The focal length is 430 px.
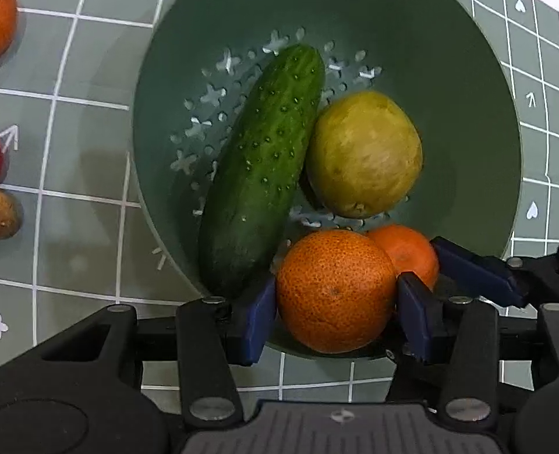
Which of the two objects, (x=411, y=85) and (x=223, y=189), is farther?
(x=411, y=85)

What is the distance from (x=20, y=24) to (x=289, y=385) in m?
0.26

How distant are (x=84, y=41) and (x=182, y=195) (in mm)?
103

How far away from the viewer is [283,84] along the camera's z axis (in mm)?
201

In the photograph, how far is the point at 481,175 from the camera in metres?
0.22

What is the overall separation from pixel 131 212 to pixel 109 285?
40 mm

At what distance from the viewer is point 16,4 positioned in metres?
0.17

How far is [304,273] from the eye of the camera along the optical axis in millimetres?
139

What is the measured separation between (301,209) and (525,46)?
0.26m

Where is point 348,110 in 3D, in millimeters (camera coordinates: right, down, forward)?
(33, -56, 201)

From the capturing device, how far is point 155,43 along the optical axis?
14.9 centimetres

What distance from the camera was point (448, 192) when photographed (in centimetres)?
24.2

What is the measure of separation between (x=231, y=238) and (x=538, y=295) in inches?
5.05

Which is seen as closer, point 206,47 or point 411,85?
point 206,47

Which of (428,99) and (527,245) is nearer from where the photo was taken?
(428,99)

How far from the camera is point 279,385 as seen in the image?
0.25m

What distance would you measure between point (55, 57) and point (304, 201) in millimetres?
165

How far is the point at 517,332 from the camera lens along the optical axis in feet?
0.29

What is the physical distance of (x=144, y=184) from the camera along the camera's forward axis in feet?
0.51

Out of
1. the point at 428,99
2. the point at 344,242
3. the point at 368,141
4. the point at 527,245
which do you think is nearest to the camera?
the point at 344,242

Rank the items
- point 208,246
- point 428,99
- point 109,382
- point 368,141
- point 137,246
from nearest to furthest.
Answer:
point 109,382 → point 208,246 → point 368,141 → point 137,246 → point 428,99

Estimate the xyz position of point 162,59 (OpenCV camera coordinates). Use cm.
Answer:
(-4.9, -6.6, 16.3)

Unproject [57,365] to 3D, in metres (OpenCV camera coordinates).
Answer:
(-0.043, 0.027, 0.072)
